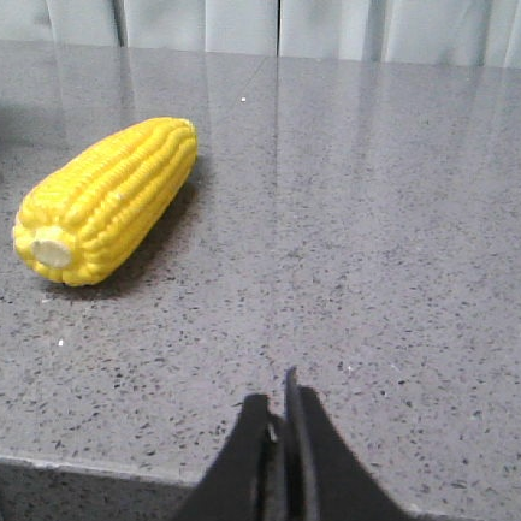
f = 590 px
Figure out the three-component gripper-frame offset to the corn near column 105, row 199. (in centimetres) Digits only. Use signs: + is right and down and forward.
Answer:
-7.7, -1.1, +15.7
